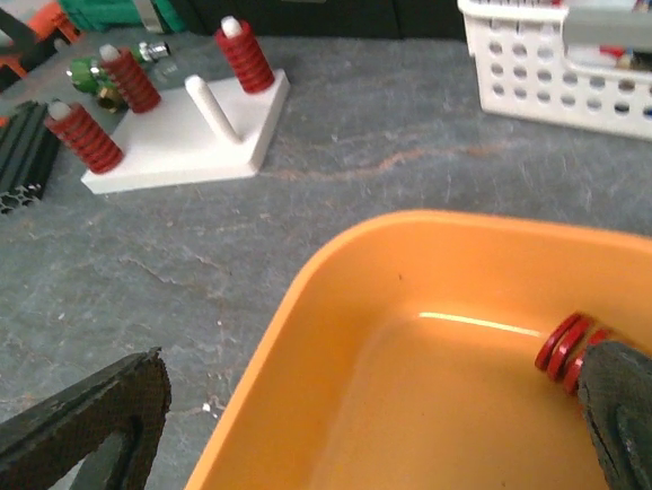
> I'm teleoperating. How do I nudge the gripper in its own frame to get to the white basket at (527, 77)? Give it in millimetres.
96 millimetres to the right, then 31 millimetres up, then 201 millimetres forward
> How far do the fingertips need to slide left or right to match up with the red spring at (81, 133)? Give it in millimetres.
215 millimetres to the left
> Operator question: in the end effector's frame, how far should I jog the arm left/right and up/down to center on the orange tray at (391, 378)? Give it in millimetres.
13 millimetres to the right, then 85 millimetres down
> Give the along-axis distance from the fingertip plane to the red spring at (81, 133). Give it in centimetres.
25 centimetres
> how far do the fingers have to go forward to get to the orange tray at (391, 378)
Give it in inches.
3 inches
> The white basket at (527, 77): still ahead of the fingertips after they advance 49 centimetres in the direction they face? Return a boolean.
false
